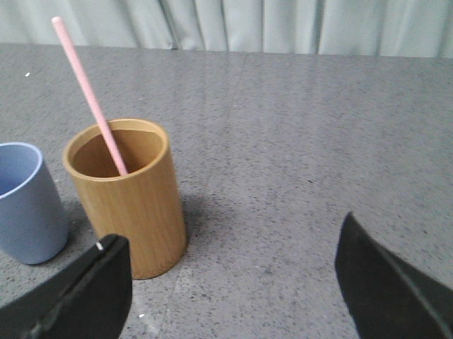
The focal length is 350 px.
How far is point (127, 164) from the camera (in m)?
0.33
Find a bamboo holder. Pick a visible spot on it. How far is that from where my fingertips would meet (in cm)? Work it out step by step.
Where the fingertips would meet: pixel (233, 256), depth ≈ 11.7 cm
Bamboo holder: pixel (133, 197), depth ≈ 26.3 cm
Ahead = object depth − fingertip depth = 26.3 − 11.7 = 14.6 cm
Right of the fingertips ≈ -7.1 cm
Down from the fingertips ≈ -0.5 cm
Distance = √(ahead² + right² + down²) = √(14.6² + (-7.1)² + (-0.5)²) = 16.2 cm
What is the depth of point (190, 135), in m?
0.50
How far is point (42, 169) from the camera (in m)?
0.31
